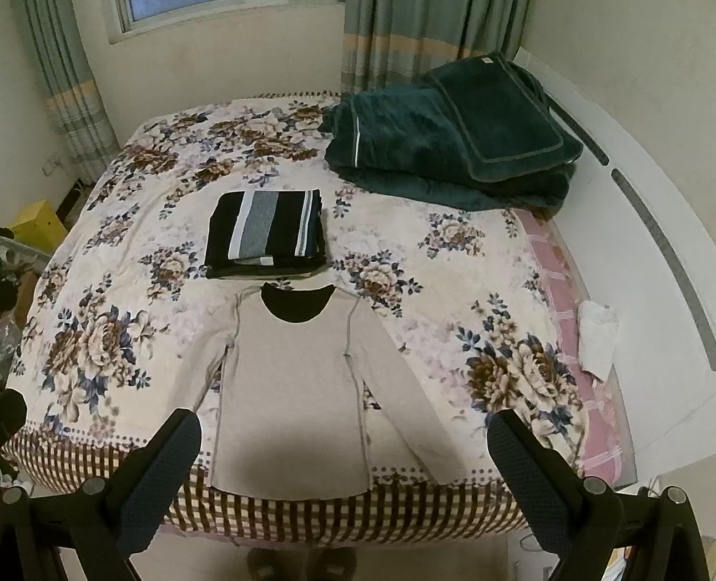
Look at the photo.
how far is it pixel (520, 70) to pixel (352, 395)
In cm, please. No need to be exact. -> My estimate is 112 centimetres.
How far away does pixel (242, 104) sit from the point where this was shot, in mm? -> Close to 1219 millimetres.
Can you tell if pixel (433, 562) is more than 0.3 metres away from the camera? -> Yes
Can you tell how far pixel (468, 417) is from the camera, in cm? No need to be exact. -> Looks like 60 centimetres.
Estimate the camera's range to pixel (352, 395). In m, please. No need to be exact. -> Depth: 0.61 metres.
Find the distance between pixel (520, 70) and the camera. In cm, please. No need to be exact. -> About 89 centimetres from the camera.
